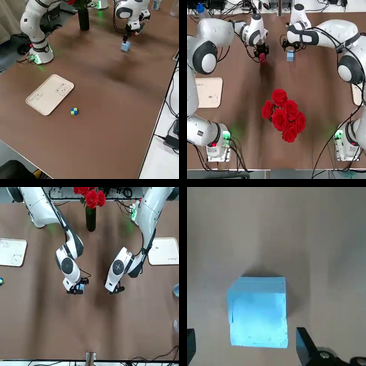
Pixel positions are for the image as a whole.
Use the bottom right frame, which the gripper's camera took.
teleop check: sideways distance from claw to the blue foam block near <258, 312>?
right: 1.0 cm
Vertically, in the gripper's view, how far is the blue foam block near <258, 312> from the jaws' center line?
up: 1.5 cm
